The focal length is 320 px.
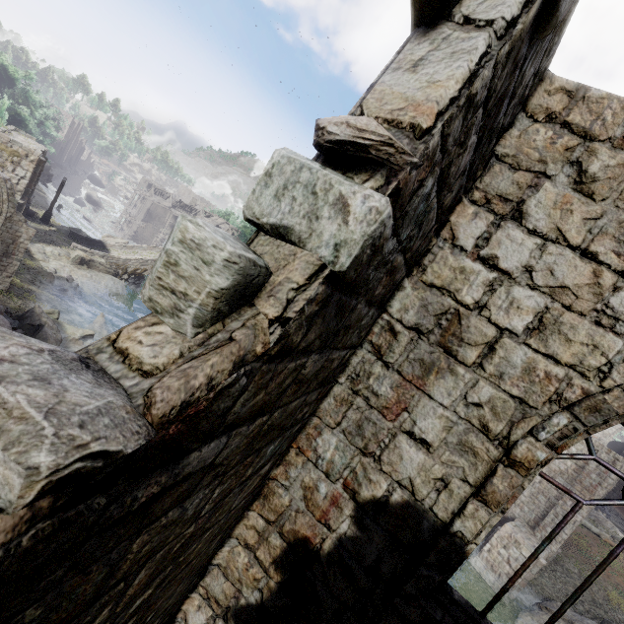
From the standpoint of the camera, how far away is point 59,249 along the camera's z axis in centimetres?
2598

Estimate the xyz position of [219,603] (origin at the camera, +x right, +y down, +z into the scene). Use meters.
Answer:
(-1.01, 3.18, 3.42)

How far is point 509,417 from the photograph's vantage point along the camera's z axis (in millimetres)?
2618

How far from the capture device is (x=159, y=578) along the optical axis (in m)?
1.96

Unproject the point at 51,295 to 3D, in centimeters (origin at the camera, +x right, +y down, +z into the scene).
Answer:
(-1696, -108, 2060)

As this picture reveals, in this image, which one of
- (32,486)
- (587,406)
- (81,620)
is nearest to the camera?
(32,486)

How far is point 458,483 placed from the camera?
2.71m

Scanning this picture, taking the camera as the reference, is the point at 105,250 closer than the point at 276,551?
No

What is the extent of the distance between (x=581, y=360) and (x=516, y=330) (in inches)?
19.4

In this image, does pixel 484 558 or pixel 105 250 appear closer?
pixel 484 558

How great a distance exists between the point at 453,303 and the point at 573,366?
100 cm

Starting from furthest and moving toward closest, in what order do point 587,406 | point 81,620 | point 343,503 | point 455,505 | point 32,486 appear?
point 343,503, point 455,505, point 587,406, point 81,620, point 32,486

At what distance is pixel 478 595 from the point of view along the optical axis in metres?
16.9

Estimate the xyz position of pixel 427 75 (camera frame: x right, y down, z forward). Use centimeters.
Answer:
(52, -106, 141)

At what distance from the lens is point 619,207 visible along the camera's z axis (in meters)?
2.46

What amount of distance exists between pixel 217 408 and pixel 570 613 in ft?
87.9

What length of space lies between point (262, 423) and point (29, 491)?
4.00 ft

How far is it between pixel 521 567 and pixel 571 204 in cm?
308

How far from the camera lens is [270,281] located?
51.9 inches

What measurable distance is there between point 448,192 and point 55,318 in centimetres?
2185

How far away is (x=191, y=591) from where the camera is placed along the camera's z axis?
3477 millimetres

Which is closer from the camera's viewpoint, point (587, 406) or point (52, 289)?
point (587, 406)

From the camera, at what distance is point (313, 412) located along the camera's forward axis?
313cm
